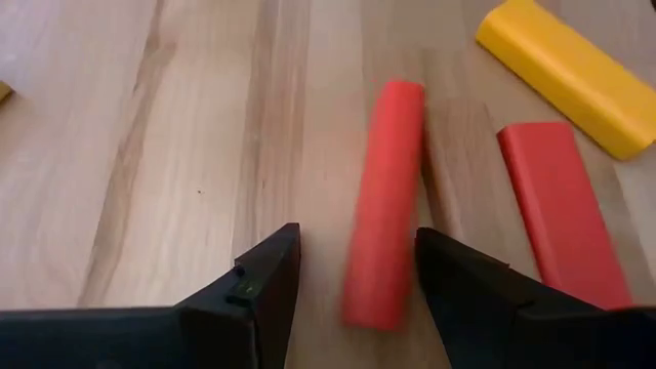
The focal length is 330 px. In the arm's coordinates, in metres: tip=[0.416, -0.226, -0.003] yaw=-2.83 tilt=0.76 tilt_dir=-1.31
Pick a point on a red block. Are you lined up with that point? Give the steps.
Red block: at (384, 205)
Going straight down, the gripper lands at: (361, 245)
Offset right in the picture ≈ 0.007 m
Offset up in the picture ≈ 0.011 m
Picture right, in the arm's axes = (cos(yaw), sin(yaw)) = (cos(-2.83), sin(-2.83)) = (-0.952, -0.307)
Picture up, in the arm's axes = (-sin(yaw), cos(yaw)) = (0.307, -0.952)
Move = offset right × picture right + offset up × picture up = 0.007 × (-0.952, -0.307) + 0.011 × (0.307, -0.952) = (-0.003, -0.013) m
New position = tip + move = (0.416, -0.226) + (-0.003, -0.013) = (0.413, -0.239) m
Distance to move = √((-0.003)² + (-0.013)²) = 0.013 m
Lined up (within 0.02 m)? 0.013 < 0.02, so yes
